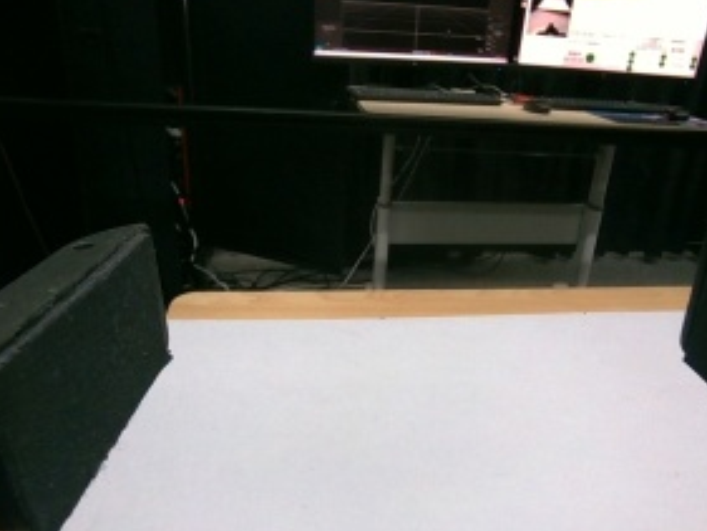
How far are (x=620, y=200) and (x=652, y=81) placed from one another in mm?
898

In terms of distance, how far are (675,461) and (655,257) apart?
264.2cm

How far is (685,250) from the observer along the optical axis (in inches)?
102.48

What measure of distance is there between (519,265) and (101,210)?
175.2cm

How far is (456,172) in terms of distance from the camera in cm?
227.6

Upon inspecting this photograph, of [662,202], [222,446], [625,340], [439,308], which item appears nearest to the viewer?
[222,446]

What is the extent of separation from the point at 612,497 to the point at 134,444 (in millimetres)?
286

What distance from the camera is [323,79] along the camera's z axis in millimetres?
1926

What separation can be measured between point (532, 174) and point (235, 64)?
1268mm

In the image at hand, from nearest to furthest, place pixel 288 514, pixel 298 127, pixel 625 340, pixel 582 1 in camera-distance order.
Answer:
pixel 288 514, pixel 625 340, pixel 298 127, pixel 582 1

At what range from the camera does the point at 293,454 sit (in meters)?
0.334

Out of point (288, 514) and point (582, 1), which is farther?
point (582, 1)

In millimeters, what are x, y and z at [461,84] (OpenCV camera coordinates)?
(361, -602, 1800)

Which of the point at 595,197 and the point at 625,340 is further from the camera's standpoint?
the point at 595,197

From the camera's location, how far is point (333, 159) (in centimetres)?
204.0

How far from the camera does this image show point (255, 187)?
2145 millimetres

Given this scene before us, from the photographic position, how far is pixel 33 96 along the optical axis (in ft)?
3.948

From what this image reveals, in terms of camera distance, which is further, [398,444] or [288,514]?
[398,444]

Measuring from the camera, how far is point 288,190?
212.2 centimetres

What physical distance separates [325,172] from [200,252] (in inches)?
25.50

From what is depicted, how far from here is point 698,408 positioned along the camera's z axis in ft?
1.268

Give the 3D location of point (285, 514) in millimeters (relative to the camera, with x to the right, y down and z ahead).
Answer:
(-36, 132, 291)

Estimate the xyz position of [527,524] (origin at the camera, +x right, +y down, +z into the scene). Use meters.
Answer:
(0.093, 0.139, 0.286)
